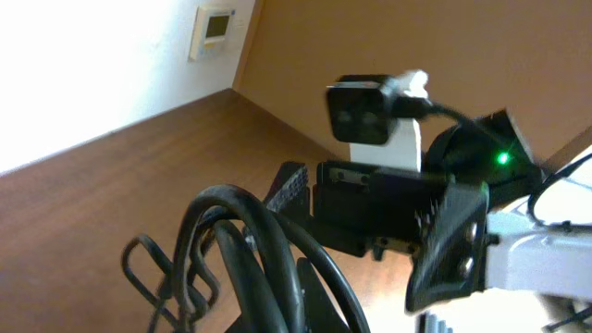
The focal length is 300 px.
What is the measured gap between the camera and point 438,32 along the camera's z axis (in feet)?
2.234

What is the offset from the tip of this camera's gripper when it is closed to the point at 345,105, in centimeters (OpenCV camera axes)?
(3.5, -7.6, 11.2)

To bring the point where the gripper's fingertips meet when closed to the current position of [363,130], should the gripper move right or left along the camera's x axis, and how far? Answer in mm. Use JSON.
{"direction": "right", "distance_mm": 48}

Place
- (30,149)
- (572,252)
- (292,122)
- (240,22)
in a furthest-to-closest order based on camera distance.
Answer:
(292,122) > (240,22) > (30,149) > (572,252)

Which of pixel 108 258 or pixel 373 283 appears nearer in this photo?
pixel 108 258

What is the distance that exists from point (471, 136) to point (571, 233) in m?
0.120

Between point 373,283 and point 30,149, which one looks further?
point 373,283

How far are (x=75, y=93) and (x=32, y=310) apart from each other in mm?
340

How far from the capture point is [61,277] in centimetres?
40.6

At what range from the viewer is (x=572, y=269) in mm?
240

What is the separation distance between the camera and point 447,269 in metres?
0.173

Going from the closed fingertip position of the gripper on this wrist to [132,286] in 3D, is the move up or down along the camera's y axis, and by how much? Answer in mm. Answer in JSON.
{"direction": "down", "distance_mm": 139}

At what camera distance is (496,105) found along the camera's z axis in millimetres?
690

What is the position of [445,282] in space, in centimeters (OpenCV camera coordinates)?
(8.4, 6.5, 16.8)

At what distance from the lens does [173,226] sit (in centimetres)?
52.8

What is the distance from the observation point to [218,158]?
2.309ft

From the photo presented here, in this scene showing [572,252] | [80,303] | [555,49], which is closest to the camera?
[572,252]

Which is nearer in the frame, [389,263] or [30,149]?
[30,149]

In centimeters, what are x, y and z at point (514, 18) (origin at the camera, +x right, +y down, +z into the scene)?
(45.0, -30.7, 61.3)

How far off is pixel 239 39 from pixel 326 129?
360 millimetres

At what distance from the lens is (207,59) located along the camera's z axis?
0.779 metres

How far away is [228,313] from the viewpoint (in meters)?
0.457

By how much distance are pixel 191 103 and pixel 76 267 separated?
1.686 ft

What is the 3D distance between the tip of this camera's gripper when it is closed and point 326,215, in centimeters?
15.1

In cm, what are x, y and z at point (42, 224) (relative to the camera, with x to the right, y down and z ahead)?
(-38.1, 8.6, 44.5)

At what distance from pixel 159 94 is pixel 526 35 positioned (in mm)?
807

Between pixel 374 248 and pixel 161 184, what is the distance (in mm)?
481
